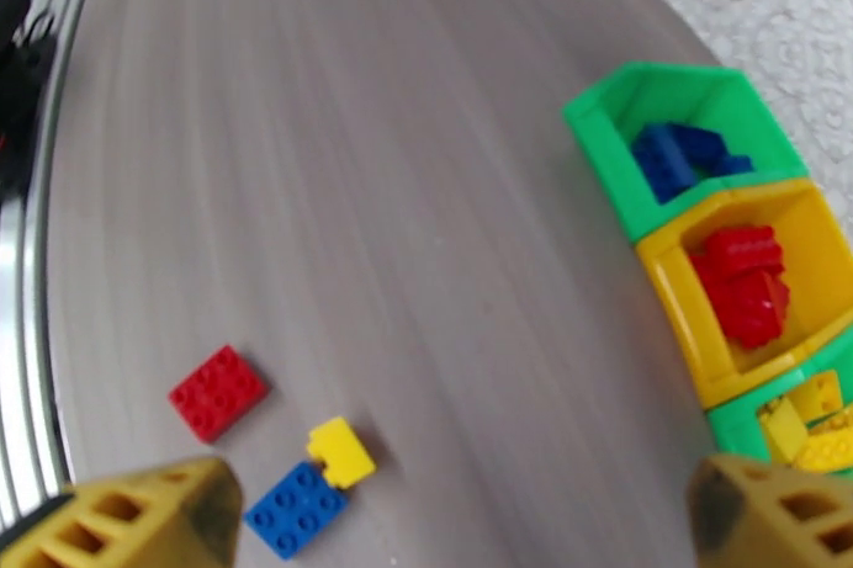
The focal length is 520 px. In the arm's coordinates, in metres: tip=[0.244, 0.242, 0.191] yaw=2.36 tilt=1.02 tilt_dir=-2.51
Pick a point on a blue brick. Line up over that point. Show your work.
Blue brick: pixel (295, 509)
Going straight down, the gripper lands at: (393, 506)
Error right in the picture: about -0.052 m
Error up in the picture: about -0.006 m
Picture right, in the arm's axes = (cos(yaw), sin(yaw)) = (cos(2.36), sin(2.36)) = (-0.710, 0.704)
Picture up, in the arm's axes = (-sin(yaw), cos(yaw)) = (-0.704, -0.710)
Move = error right * picture right + error up * picture up = -0.052 * (-0.710, 0.704) + (-0.006) * (-0.704, -0.710) = (0.041, -0.032) m
New position = tip + move = (0.244, 0.242) + (0.041, -0.032) = (0.285, 0.210) m
Distance to move = sqrt(0.041^2 + (-0.032)^2) = 0.052 m
Lined up before the move (within 0.02 m)? 0.052 >= 0.02, so no
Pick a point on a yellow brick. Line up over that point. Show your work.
Yellow brick: pixel (340, 451)
Going straight down, the gripper lands at: (393, 506)
Error right in the picture: about -0.029 m
Error up in the picture: about 0.026 m
Picture right, in the arm's axes = (cos(yaw), sin(yaw)) = (cos(2.36), sin(2.36)) = (-0.710, 0.704)
Picture up, in the arm's axes = (-sin(yaw), cos(yaw)) = (-0.704, -0.710)
Move = error right * picture right + error up * picture up = -0.029 * (-0.710, 0.704) + 0.026 * (-0.704, -0.710) = (0.002, -0.039) m
New position = tip + move = (0.244, 0.242) + (0.002, -0.039) = (0.246, 0.203) m
Distance to move = sqrt(0.002^2 + (-0.039)^2) = 0.039 m
Lined up before the move (within 0.02 m)? 0.039 >= 0.02, so no
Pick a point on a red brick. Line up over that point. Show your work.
Red brick: pixel (221, 392)
Going straight down, the gripper lands at: (393, 506)
Error right in the picture: about -0.095 m
Error up in the picture: about 0.050 m
Picture right, in the arm's axes = (cos(yaw), sin(yaw)) = (cos(2.36), sin(2.36)) = (-0.710, 0.704)
Picture up, in the arm's axes = (-sin(yaw), cos(yaw)) = (-0.704, -0.710)
Move = error right * picture right + error up * picture up = -0.095 * (-0.710, 0.704) + 0.050 * (-0.704, -0.710) = (0.032, -0.102) m
New position = tip + move = (0.244, 0.242) + (0.032, -0.102) = (0.276, 0.140) m
Distance to move = sqrt(0.032^2 + (-0.102)^2) = 0.107 m
Lined up before the move (within 0.02 m)? 0.107 >= 0.02, so no
